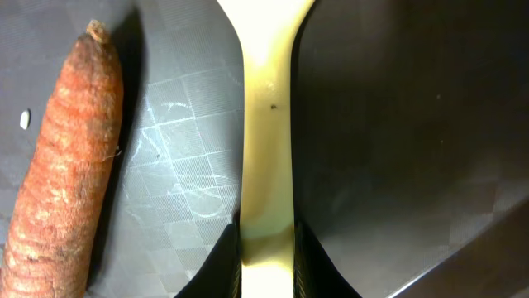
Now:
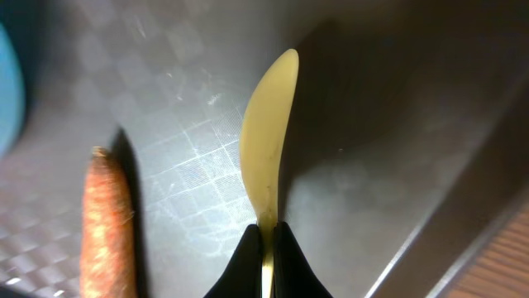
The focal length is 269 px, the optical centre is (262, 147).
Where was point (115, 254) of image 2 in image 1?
[76, 203]
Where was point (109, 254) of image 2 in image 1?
[67, 201]
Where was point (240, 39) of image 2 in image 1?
out of view
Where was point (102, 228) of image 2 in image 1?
[68, 159]
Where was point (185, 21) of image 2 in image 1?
out of view
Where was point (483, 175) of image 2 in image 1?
out of view
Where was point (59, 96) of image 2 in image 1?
out of view
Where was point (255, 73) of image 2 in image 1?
out of view
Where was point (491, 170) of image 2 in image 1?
out of view
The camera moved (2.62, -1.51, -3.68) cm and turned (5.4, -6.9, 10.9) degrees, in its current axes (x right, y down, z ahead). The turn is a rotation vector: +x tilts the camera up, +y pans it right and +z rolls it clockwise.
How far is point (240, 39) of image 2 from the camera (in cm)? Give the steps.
In image 1: out of view, so can't triangulate
Depth by eye ≈ 9.8 cm
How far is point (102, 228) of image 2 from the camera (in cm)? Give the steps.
In image 1: (68, 159)
Lens distortion: small
Without the rotation = (68, 159) rotated by (-5.4, 6.9, -10.9) degrees = (119, 214)
Shift in x = 119 − 102 = 17 px
Pixels from centre = 119 − 262 = -143 px
Depth = (focal length × move right − pixels from centre × move ahead) / shift = (269 × 2.62 − (-143) × (-3.68)) / 17 = (704.78 − 526.24) / 17 = 178.54 / 17 = 10.5 cm
